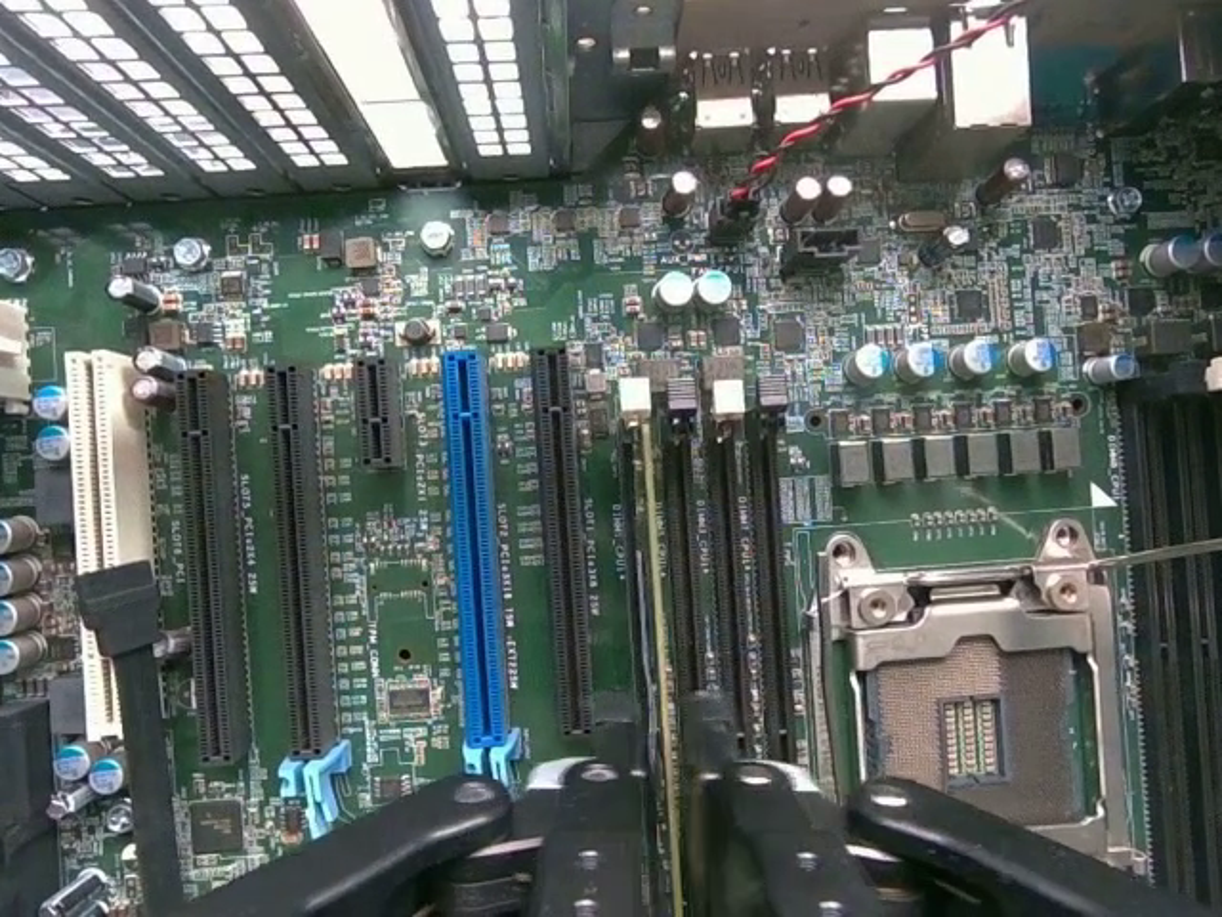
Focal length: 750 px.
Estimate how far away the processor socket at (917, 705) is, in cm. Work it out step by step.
Real span ~ 7.7 cm
Endpoints: (810, 712), (1117, 693)
Span in the image = sqrt((1117 - 810)**2 + (712 - 693)**2) = 308 px
Distance from the camera = focal length * real span / span in the image = 750 * 7.7 / 308 = 18.8 cm
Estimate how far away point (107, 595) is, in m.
0.156
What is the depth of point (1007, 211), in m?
0.186
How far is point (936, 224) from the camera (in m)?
0.184
